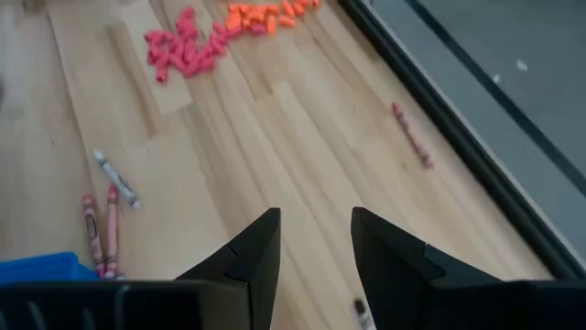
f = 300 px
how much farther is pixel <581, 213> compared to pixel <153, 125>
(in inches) ~33.4 in.
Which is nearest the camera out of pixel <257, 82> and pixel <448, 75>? Pixel <257, 82>.
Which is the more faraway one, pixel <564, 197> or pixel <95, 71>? Pixel <564, 197>.
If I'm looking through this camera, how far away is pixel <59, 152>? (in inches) ~13.4 in.
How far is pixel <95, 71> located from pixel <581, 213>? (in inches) ~66.5 in.
